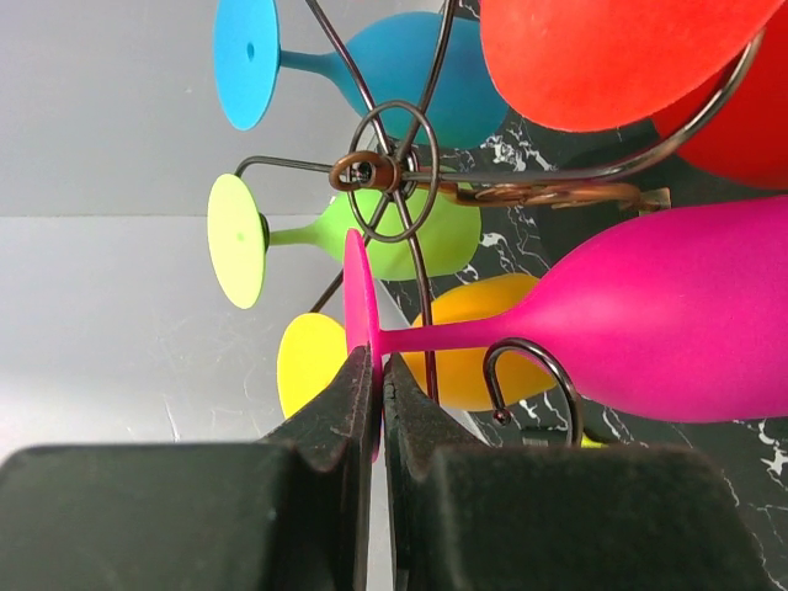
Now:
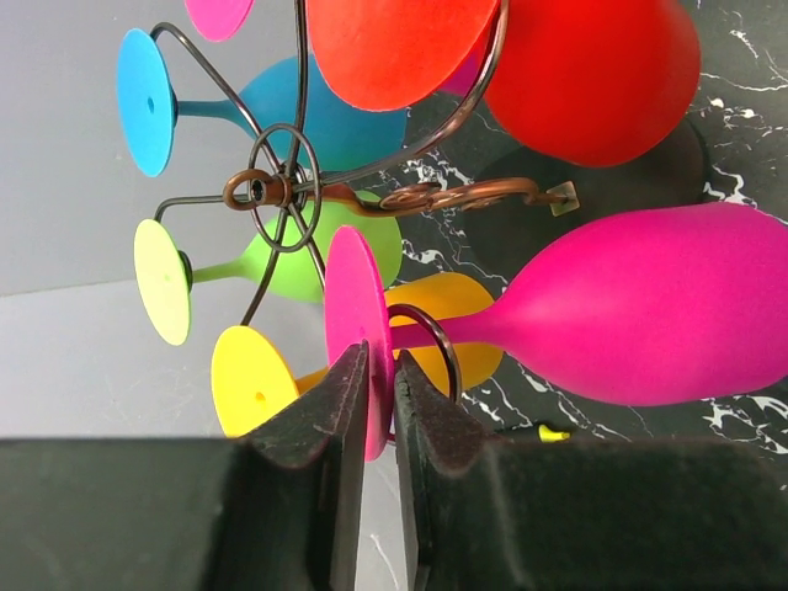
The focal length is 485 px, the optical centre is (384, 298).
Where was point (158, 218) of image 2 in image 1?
[239, 173]
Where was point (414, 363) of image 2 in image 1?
on the gripper
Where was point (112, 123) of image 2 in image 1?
[189, 54]
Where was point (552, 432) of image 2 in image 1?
[591, 441]
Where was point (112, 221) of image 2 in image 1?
[175, 154]
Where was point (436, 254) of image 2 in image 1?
[499, 238]
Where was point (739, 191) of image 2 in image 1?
out of view
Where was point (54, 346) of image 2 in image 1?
[107, 274]
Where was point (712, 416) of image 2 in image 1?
[772, 461]
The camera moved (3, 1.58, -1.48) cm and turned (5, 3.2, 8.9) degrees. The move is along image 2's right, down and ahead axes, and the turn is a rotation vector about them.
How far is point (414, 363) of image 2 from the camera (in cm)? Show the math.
Same point in image 1: it moves with the camera, so can't triangulate
Depth ~ 12.8 cm
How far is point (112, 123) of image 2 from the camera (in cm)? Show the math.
Same point in image 1: (189, 54)
Lens distortion: small
Corrected for the turn = (189, 54) rotated by (-5, -3.2, -8.9) degrees = (133, 134)
Parallax in x = 133 - 112 = 21 px
Pixels from centre = 133 - 384 = -251 px
Depth = (focal length * move right - pixels from centre * move ahead) / parallax = (485 * 3 - (-251) * (-1.48)) / 21 = (1455 - 371.48) / 21 = 1083.52 / 21 = 51.6 cm
